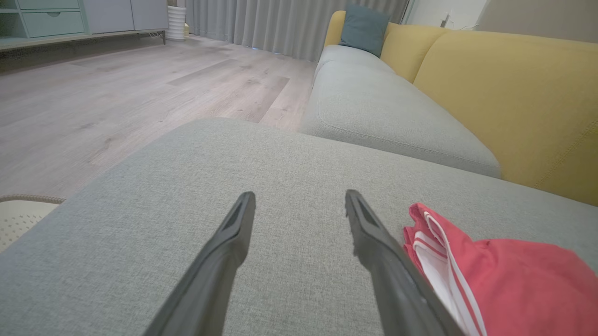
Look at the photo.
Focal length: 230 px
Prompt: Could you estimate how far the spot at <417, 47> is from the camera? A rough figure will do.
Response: Estimated at 58 in.

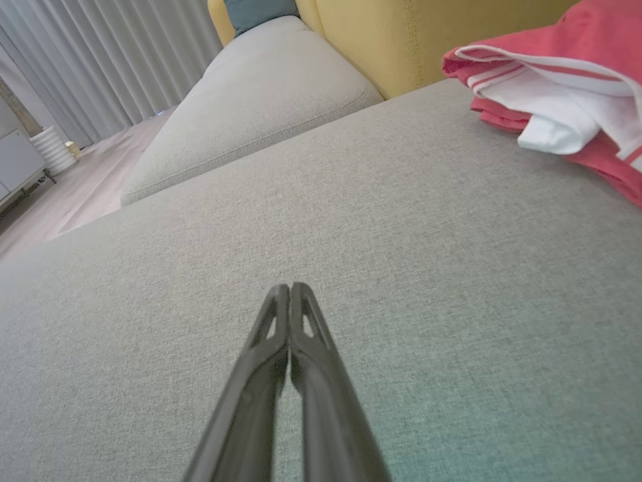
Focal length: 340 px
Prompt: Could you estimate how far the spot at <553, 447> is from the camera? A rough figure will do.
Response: Estimated at 5 in.

